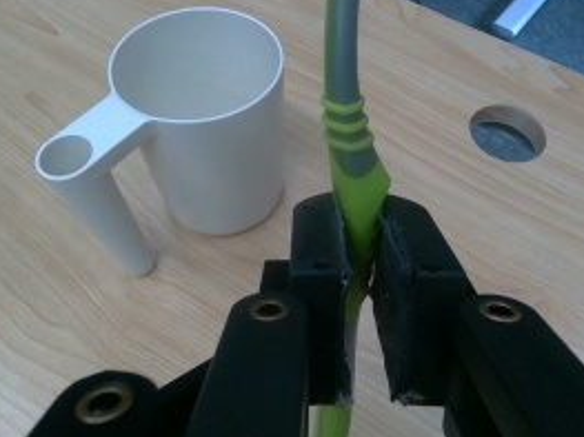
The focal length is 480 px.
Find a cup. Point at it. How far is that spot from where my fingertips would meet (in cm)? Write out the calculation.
Where the fingertips would meet: at (346, 243), depth ≈ 11.2 cm
Cup: at (209, 158), depth ≈ 20.8 cm
Forward = object depth - fingertip depth = 20.8 - 11.2 = 9.6 cm
Right of the fingertips ≈ -5.1 cm
Down from the fingertips ≈ -3.1 cm
Distance = sqrt(forward^2 + right^2 + down^2) = sqrt(9.6^2 + (-5.1)^2 + (-3.1)^2) = 11.3 cm
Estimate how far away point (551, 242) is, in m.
0.275
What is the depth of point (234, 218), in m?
0.257
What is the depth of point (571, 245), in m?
0.274
